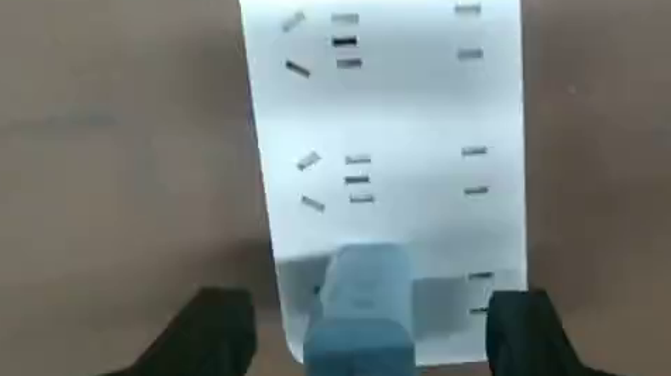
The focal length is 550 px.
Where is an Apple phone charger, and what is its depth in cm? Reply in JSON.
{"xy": [362, 345], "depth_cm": 13.2}
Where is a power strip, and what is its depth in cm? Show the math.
Pixel: (377, 42)
Edge pixels: (250, 78), (521, 68)
Apparent size = sqrt((521 - 250)**2 + (78 - 68)**2) = 271 px
Real size ~ 7.9 cm
Distance = focal length * real size / apparent size = 550 * 7.9 / 271 = 16.0 cm
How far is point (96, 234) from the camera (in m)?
0.19
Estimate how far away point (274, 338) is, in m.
0.20
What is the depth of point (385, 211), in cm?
16.7
